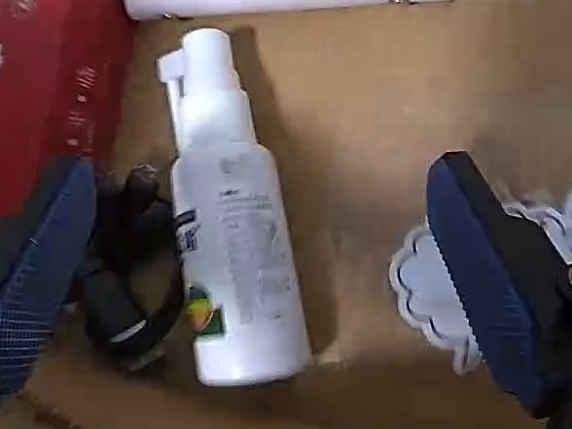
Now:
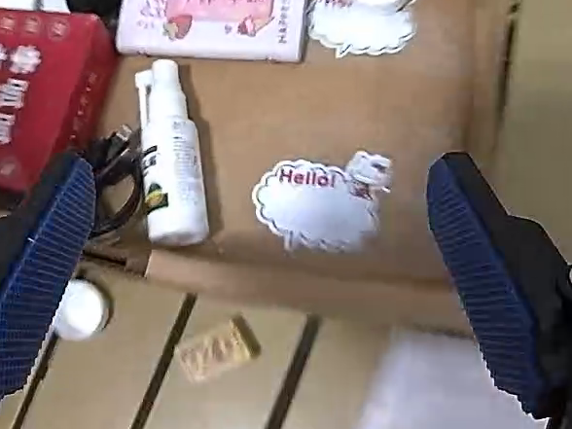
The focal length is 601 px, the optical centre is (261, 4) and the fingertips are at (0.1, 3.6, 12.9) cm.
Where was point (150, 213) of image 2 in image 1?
[197, 340]
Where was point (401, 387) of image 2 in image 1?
out of view
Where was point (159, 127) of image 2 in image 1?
[197, 175]
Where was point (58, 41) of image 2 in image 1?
[25, 20]
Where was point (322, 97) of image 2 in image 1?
[507, 62]
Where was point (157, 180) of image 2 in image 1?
[201, 279]
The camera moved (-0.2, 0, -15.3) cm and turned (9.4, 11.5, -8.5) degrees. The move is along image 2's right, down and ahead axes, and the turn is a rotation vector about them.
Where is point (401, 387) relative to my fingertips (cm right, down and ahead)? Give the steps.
Same point in image 1: out of view, so can't triangulate
Estimated depth ≈ 19.1 cm
Right of the camera ≈ 5.4 cm
Down from the camera ≈ 14.6 cm
Offset = (right, down, depth) - fingertips = (5.4, 14.6, 19.1) - (0.1, 3.6, 12.9) = (5.3, 11.0, 6.2) cm
Would the fingertips close on that exact spot? no
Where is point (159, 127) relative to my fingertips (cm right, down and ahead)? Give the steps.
Same point in image 1: (197, 175)
Lens distortion: small
Without the rotation = (197, 175) rotated by (-9.4, -11.5, 8.5) degrees = (26, 277)
Shift in y = 277 - 127 = 150 px
Pixels from centre = 277 - 4 = 273 px
Depth = (focal length · move down - pixels from centre · move ahead) / shift = (601 · 0 - 273 · (-15.3)) / 150 = (0 - (-4176.9)) / 150 = 4176.9 / 150 = 27.8 cm
Right of the camera ≈ -4.9 cm
Down from the camera ≈ 5.9 cm
Offset = (right, down, depth) - fingertips = (-4.9, 5.9, 27.8) - (0.1, 3.6, 12.9) = (-5.0, 2.3, 14.9) cm
Would the fingertips close on that exact spot? no
